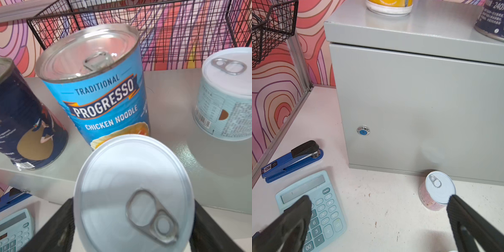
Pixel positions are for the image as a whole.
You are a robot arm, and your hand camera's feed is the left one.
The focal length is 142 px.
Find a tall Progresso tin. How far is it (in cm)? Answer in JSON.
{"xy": [98, 86], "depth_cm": 9.4}
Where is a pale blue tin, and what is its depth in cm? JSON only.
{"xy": [133, 174], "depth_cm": 8.9}
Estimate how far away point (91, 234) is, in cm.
7.9
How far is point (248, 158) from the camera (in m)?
0.147
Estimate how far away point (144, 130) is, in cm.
15.1
